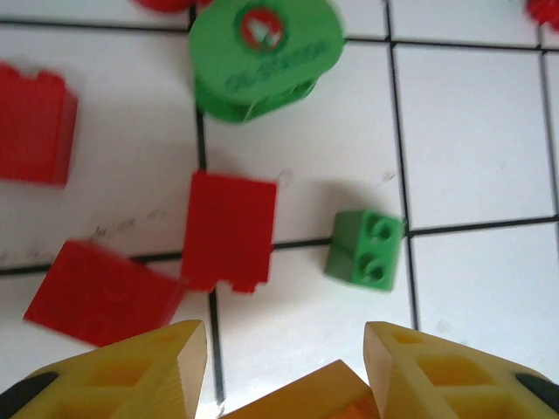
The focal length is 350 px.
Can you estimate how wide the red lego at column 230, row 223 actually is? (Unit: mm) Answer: 31
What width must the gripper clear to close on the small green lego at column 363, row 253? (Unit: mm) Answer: 31
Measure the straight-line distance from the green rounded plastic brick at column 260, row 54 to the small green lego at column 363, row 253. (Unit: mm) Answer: 87
